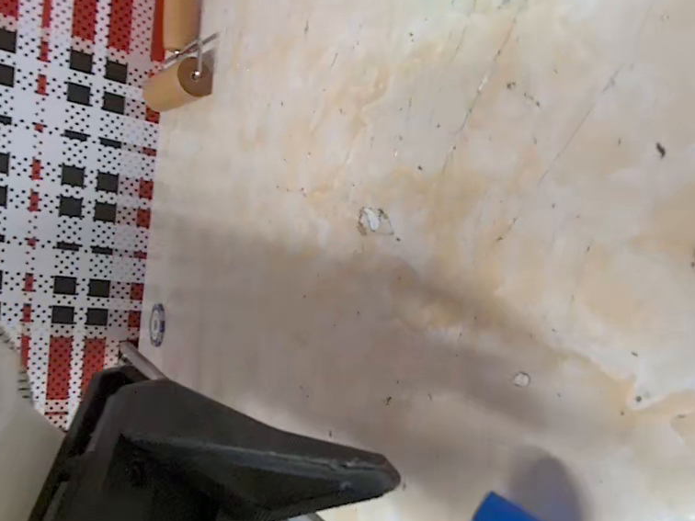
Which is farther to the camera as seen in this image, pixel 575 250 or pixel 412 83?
pixel 412 83

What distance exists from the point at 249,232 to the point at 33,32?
1.251 ft

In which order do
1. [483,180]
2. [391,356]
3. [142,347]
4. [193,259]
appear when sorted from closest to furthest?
[483,180]
[391,356]
[193,259]
[142,347]

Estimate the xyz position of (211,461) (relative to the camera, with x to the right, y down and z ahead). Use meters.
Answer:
(-0.041, 0.059, 0.191)

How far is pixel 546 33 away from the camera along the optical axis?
0.770ft

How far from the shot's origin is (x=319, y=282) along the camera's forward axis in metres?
0.359

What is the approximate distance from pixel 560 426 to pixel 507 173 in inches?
3.70

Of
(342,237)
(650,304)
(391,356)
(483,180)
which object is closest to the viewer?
(650,304)

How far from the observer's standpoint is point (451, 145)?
0.273m

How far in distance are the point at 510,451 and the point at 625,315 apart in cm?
6.6

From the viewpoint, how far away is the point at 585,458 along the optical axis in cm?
19.4

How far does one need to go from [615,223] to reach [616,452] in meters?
0.069

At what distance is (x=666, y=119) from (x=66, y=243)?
2.147ft

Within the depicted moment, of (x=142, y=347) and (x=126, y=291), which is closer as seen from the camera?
(x=142, y=347)

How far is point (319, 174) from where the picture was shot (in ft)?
1.219

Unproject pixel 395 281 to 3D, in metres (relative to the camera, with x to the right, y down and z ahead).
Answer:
(0.025, 0.011, 0.296)

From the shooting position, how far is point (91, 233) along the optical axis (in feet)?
2.357

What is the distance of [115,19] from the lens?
71.8cm

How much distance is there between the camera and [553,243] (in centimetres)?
21.8

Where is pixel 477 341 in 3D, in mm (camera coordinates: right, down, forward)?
(54, 31, 245)

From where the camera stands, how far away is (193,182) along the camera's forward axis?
1.848 feet

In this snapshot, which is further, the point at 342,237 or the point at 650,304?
the point at 342,237

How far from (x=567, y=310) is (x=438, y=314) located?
69 millimetres
